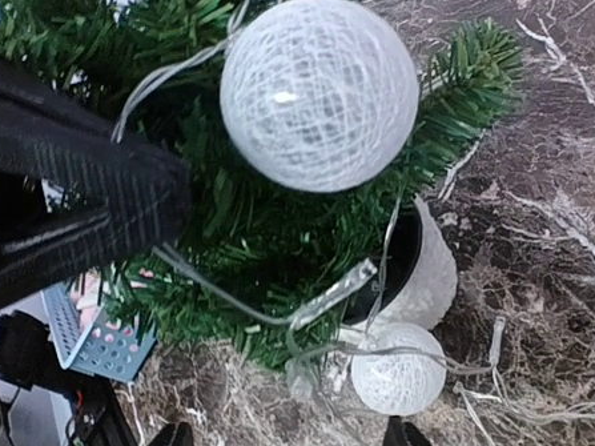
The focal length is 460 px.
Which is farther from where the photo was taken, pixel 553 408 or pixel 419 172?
pixel 553 408

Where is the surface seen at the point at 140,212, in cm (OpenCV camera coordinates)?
(-3.3, -0.2, 9.1)

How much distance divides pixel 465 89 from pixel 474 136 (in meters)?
0.020

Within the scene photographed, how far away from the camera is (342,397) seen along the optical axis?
29.4cm

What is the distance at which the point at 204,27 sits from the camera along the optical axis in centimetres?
12.8

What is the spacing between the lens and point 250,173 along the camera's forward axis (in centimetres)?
13.2

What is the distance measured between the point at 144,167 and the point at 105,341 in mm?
393

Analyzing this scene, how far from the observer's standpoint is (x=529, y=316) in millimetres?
238

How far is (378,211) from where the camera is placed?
17.4 cm

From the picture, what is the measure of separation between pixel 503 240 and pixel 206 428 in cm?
27.9

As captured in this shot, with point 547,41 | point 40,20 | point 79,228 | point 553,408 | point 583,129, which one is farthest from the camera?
point 547,41

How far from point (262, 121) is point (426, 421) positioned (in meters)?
0.221

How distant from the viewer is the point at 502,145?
30.7 cm

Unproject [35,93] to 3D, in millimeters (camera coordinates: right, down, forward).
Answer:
(-63, -31, 94)

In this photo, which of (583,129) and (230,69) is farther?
(583,129)

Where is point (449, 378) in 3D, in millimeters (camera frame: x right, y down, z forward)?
(91, 93, 253)

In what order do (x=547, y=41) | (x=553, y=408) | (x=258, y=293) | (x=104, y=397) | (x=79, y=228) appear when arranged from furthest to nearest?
(x=104, y=397) → (x=547, y=41) → (x=553, y=408) → (x=258, y=293) → (x=79, y=228)

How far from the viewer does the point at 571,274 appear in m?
0.232

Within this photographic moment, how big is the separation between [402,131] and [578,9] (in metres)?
0.335

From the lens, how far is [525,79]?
31.9 centimetres

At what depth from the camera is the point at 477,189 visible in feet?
1.002

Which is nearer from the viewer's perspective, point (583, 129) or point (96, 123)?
point (96, 123)

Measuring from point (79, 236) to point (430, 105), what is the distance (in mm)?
132
